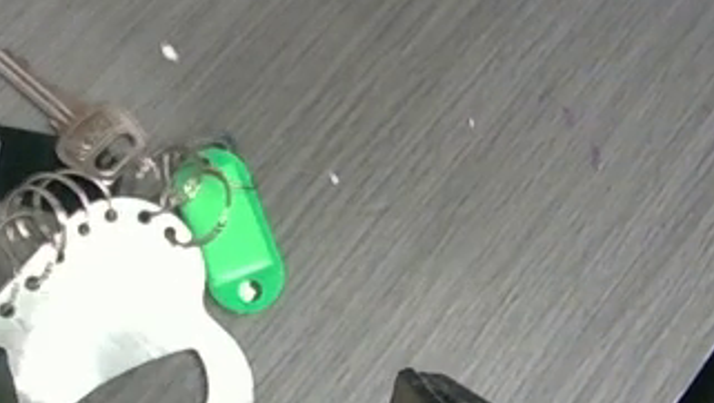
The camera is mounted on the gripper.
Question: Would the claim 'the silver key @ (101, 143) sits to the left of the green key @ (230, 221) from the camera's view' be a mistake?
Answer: No.

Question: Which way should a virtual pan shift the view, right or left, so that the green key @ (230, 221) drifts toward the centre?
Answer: Left.

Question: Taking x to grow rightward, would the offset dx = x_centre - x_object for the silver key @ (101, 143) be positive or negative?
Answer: Positive.

